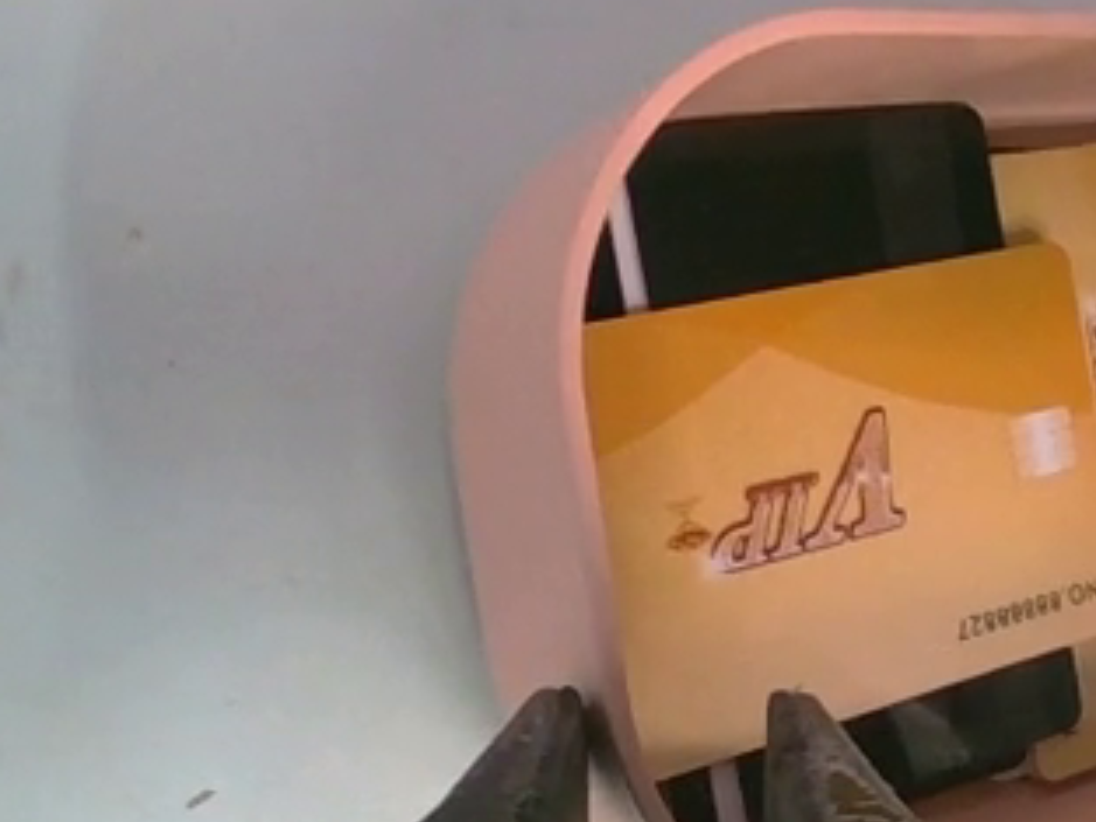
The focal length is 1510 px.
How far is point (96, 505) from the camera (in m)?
0.161
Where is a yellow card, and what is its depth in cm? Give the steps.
Pixel: (842, 424)
Edges: (816, 286), (889, 702)
Span in pixels = sqrt((889 - 816)**2 + (702 - 286)**2) = 422 px
Actual span ~ 5.3 cm
Distance from the camera = focal length * actual span / span in pixels = 1510 * 5.3 / 422 = 19.0 cm
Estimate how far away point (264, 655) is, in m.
0.169
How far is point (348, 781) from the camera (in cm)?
17.4
